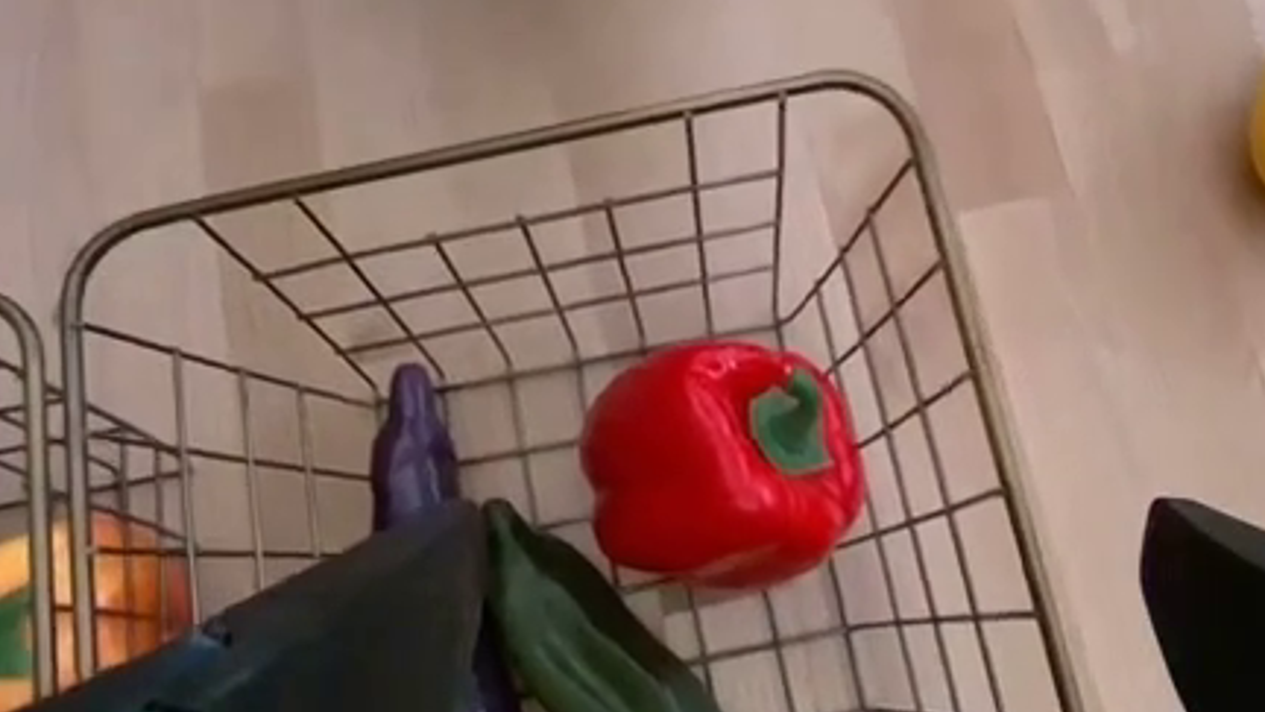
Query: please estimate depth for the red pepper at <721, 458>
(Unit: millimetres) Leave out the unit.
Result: 266
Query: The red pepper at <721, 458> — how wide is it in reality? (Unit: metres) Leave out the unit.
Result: 0.083
